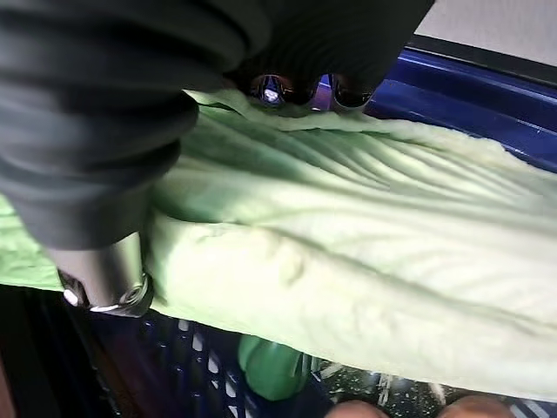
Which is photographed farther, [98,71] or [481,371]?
[481,371]

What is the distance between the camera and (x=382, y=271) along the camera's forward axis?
0.281 feet

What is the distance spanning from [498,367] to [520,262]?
0.032m

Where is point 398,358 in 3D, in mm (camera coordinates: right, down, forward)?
(43, 43, 89)

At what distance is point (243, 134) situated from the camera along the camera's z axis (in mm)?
93

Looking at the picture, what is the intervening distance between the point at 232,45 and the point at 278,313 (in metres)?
0.072

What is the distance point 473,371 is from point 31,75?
12.5cm

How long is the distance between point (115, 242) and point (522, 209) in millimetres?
122

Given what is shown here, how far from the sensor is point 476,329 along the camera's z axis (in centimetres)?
8.3

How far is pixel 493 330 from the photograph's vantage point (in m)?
0.083

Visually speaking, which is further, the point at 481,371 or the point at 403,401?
the point at 403,401

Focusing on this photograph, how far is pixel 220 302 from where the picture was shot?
0.089 metres

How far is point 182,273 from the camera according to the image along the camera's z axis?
8.5 cm

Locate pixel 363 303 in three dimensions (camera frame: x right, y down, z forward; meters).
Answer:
(0.030, 0.025, 0.084)

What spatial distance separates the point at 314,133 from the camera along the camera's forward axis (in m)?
0.100

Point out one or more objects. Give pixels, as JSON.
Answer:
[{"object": "basket wall", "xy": [487, 95]}, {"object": "cabbage", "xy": [365, 260]}]

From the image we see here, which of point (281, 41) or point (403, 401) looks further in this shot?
point (403, 401)

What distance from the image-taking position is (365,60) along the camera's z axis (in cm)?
7.9
